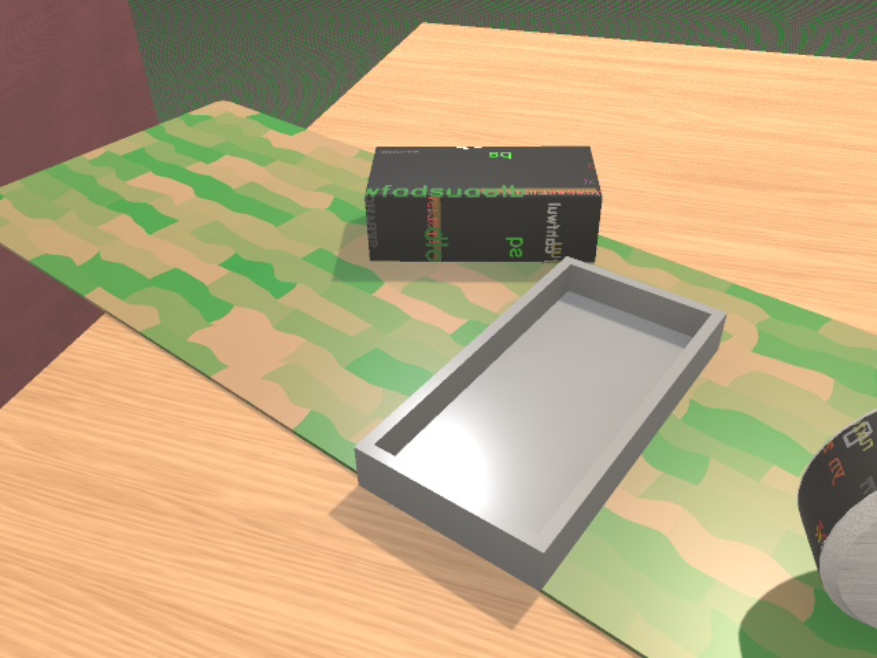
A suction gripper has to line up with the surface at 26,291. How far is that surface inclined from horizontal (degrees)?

90°

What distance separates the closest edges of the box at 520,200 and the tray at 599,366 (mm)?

26 millimeters

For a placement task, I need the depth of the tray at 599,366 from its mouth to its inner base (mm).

16 millimeters

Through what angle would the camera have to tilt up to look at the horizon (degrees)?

38°

